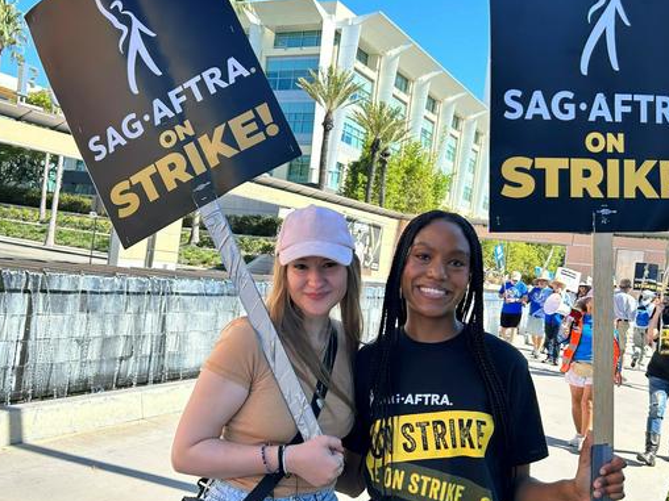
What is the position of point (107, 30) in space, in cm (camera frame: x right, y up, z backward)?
(-69, 67, -210)

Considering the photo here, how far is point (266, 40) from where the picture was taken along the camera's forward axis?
199 ft

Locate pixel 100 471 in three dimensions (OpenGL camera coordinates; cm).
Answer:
(-173, -164, -508)

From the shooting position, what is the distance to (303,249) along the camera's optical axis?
6.26ft

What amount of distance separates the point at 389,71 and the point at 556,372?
55.3m

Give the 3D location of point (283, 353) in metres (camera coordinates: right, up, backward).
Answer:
(-0.13, -0.27, -1.81)

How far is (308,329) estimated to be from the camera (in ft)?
6.56

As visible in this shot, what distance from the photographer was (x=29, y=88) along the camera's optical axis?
240ft

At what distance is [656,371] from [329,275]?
6240mm

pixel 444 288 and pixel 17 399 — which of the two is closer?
pixel 444 288

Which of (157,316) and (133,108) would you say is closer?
(133,108)

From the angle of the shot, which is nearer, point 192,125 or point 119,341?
point 192,125

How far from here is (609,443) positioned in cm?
184

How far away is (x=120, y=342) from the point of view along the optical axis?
676 centimetres

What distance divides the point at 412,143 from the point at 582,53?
58.5m

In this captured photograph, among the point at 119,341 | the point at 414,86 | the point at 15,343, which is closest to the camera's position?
the point at 15,343

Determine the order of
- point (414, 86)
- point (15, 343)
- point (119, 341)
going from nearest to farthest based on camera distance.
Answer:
point (15, 343), point (119, 341), point (414, 86)

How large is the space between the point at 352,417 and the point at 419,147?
5926 centimetres

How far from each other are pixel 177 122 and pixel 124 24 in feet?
1.12

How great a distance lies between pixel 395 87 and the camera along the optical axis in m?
67.7

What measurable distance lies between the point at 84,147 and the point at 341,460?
1201 millimetres

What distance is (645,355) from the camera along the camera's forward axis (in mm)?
19698

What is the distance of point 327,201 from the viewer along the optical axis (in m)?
28.1
